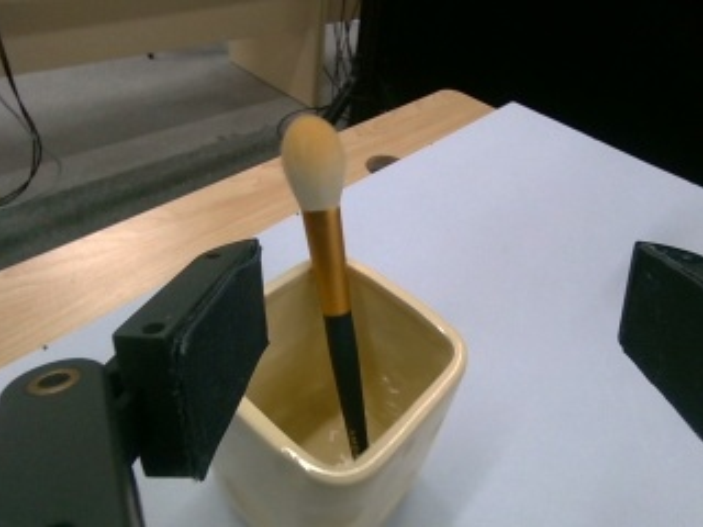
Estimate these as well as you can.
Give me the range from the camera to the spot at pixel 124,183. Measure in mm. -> 1552 mm
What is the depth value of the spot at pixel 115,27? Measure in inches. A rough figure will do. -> 54 in
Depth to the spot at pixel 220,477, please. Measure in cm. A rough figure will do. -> 22 cm
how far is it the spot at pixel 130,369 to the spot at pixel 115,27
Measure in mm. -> 1572 mm
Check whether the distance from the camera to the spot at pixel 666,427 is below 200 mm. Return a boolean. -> false
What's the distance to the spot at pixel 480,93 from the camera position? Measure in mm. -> 1256 mm
